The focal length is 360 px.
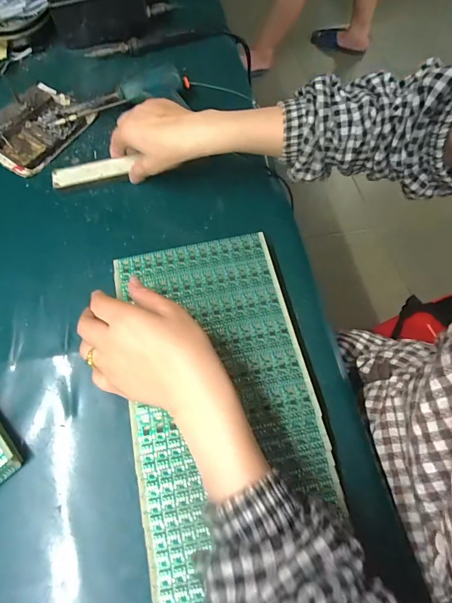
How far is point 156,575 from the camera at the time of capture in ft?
0.950

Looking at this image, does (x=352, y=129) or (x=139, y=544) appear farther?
(x=352, y=129)

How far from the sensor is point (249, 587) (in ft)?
0.656

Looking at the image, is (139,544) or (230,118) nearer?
(139,544)

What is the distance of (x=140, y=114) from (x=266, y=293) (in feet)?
0.782

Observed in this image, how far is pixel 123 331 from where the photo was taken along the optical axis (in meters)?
0.270

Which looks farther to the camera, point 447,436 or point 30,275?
point 30,275

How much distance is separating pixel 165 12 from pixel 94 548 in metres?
0.699

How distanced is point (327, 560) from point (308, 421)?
0.397 feet

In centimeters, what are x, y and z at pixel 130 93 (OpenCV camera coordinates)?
(-13.6, -29.1, 47.2)

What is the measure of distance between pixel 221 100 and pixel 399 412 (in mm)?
453

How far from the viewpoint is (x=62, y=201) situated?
437 millimetres

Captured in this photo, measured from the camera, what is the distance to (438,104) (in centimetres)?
31.0

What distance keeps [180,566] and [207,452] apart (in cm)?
11.9

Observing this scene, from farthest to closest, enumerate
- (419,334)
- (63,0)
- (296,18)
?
(296,18) > (419,334) > (63,0)

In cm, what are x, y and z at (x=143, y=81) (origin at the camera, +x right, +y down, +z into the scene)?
(-11.8, -30.7, 47.0)

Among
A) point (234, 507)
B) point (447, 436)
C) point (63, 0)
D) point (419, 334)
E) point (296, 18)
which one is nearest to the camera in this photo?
point (234, 507)

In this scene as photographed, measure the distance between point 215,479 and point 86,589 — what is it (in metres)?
0.159

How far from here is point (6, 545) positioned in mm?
301

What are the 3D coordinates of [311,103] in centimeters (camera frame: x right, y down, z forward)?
(7.9, -19.1, 34.2)

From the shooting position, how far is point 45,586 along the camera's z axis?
0.288 m

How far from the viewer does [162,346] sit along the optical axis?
0.870ft

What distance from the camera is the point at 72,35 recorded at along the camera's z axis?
0.523 meters
